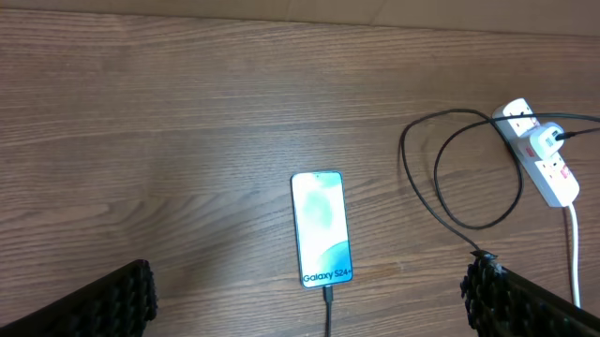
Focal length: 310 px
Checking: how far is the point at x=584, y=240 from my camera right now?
22.1 inches

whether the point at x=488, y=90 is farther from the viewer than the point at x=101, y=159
yes

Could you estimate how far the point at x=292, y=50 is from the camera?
18.3 inches

